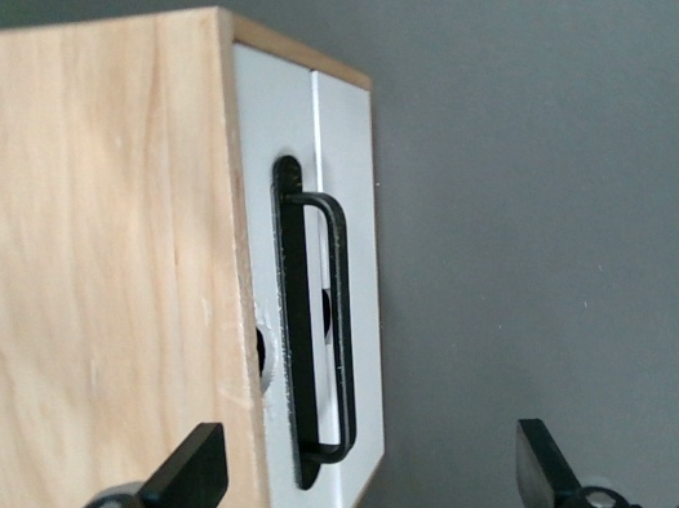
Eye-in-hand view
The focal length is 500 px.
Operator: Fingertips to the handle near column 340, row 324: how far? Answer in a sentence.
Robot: The handle near column 340, row 324 is located 12.6 centimetres from the end effector's fingertips.
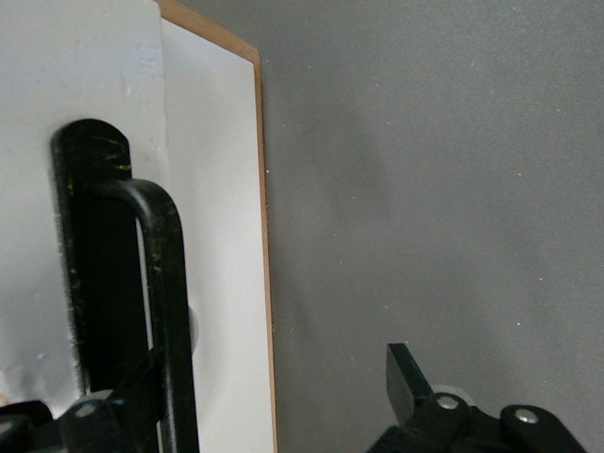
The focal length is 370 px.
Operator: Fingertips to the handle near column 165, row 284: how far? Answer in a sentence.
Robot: The handle near column 165, row 284 is located 7.0 centimetres from the end effector's fingertips.
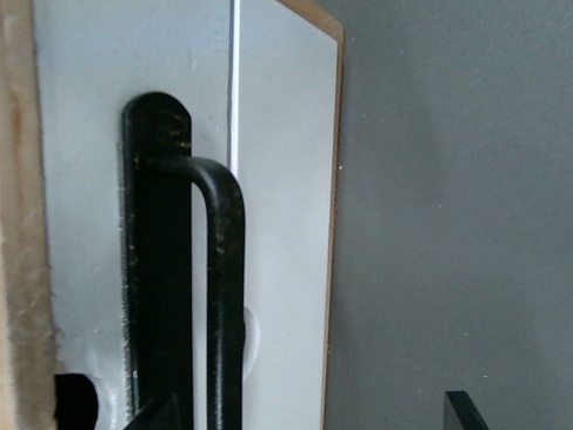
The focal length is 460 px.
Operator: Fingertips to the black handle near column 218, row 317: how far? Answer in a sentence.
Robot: The black handle near column 218, row 317 is located 5.2 centimetres from the end effector's fingertips.
